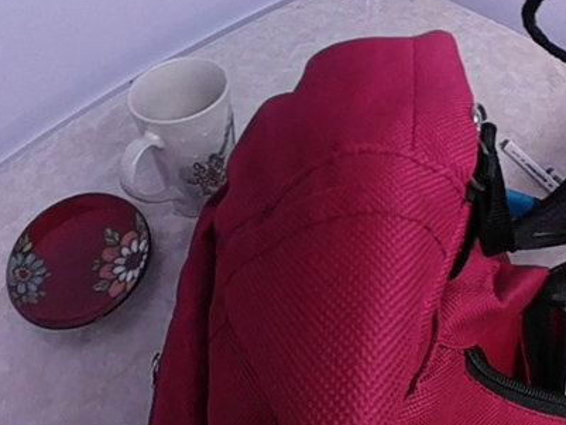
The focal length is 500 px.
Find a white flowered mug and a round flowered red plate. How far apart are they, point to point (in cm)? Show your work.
White flowered mug: at (179, 103), depth ≈ 45.6 cm
Round flowered red plate: at (79, 259), depth ≈ 44.9 cm
Offset in the image plane ≈ 18.4 cm
Depth offset = 45.6 − 44.9 = 0.7 cm
Straight-line distance = √(offset in the image plane² + depth offset²) = √(18.4² + 0.7²) = 18.4 cm
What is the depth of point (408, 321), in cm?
7.7
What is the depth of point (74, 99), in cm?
61.2
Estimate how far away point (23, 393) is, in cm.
36.0
